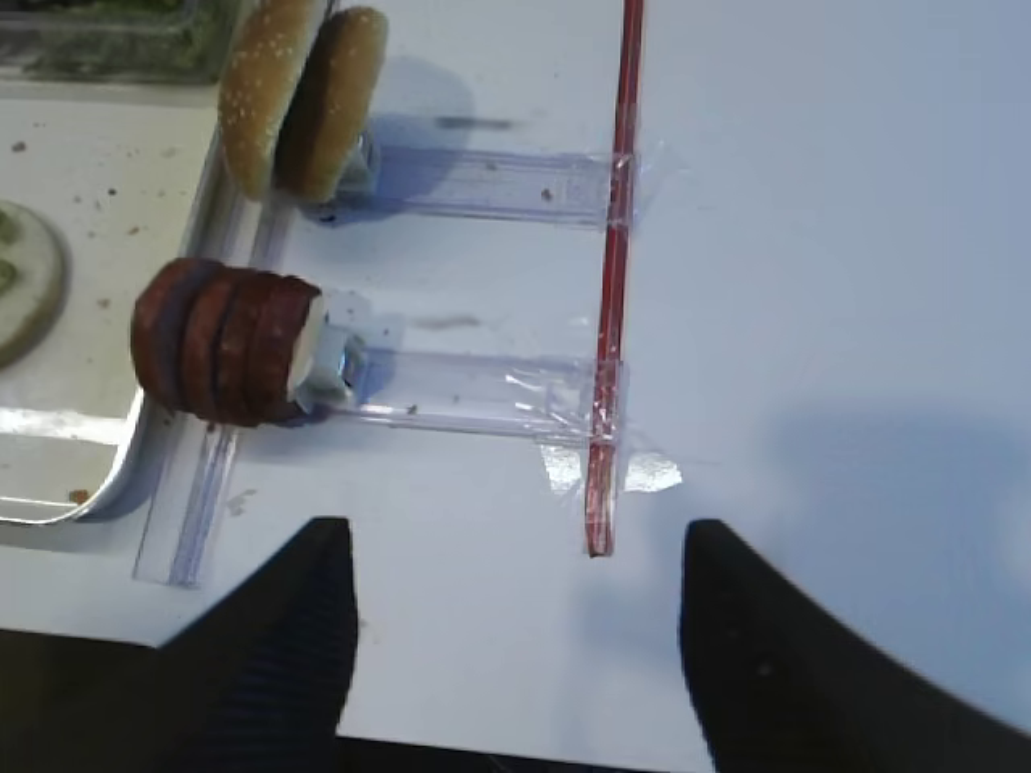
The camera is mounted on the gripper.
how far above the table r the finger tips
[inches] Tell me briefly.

The tips are 8.3 inches up.

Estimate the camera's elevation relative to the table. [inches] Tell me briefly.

It's 13.1 inches up.

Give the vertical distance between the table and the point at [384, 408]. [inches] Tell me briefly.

It's 0.0 inches up.

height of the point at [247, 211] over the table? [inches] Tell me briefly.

Its height is 0.0 inches.

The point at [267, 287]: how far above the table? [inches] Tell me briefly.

Its height is 2.2 inches.

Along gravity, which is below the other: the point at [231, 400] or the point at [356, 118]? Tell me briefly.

The point at [231, 400] is lower.

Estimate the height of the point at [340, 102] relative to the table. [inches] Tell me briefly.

It's 3.2 inches up.

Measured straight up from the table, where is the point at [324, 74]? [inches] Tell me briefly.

Its height is 3.4 inches.

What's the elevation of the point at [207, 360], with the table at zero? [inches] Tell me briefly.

It's 2.4 inches up.

